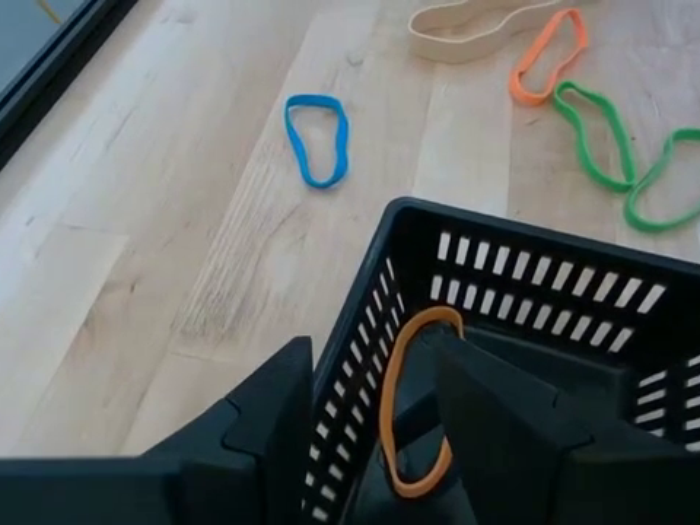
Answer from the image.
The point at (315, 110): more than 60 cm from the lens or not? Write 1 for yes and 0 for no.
0

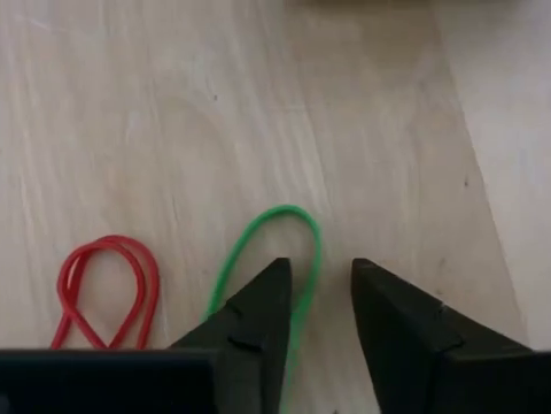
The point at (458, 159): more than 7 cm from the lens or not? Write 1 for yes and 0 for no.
1

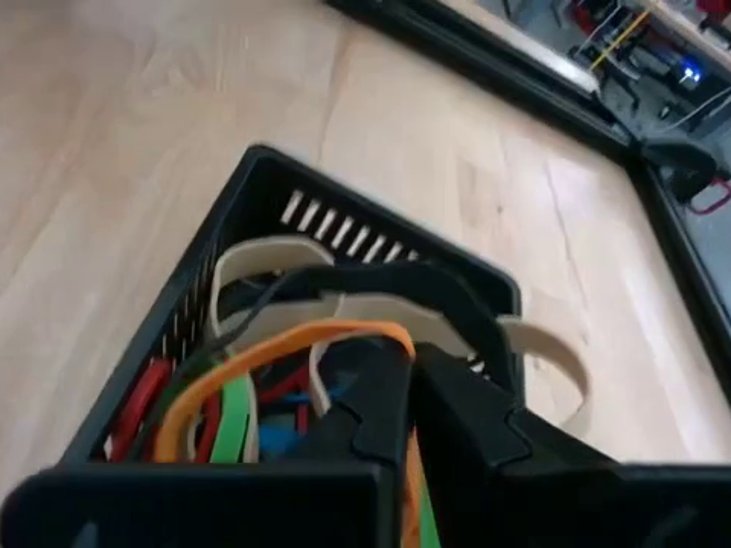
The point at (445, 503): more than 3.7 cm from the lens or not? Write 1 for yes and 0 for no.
1

